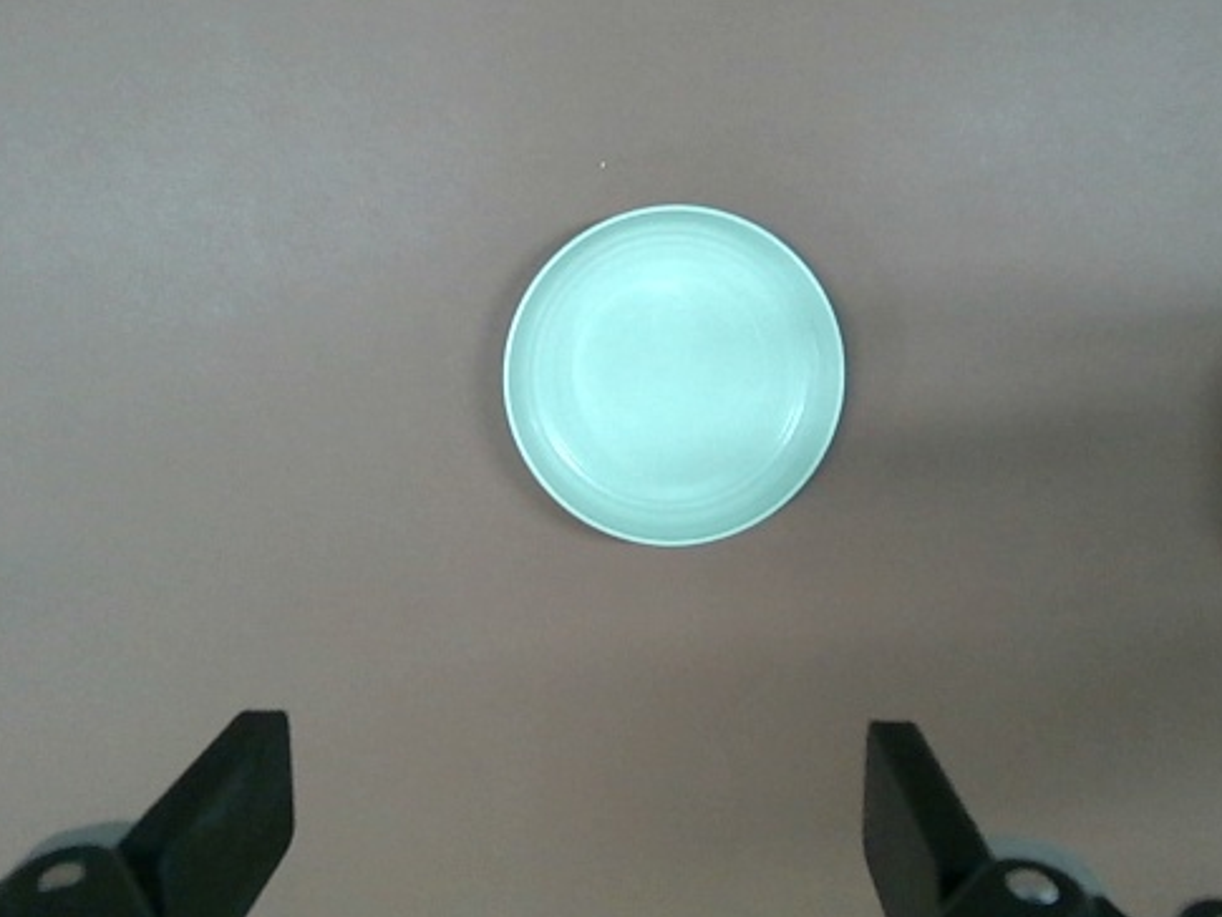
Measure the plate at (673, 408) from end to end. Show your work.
Actual size ≈ 18.4 cm
Edge pixels: (673, 207), (673, 545)
Apparent size = 545 - 207 = 338 px
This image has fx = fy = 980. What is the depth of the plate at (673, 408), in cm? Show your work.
Depth = focal length × actual size / apparent size = 980 × 18.4 / 338 = 53.3 cm
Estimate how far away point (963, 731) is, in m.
0.58
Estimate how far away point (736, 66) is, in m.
0.52
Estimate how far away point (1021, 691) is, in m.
0.57
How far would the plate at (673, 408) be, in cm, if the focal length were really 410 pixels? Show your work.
Depth = focal length × actual size / apparent size = 410 × 18.4 / 338 = 22.3 cm
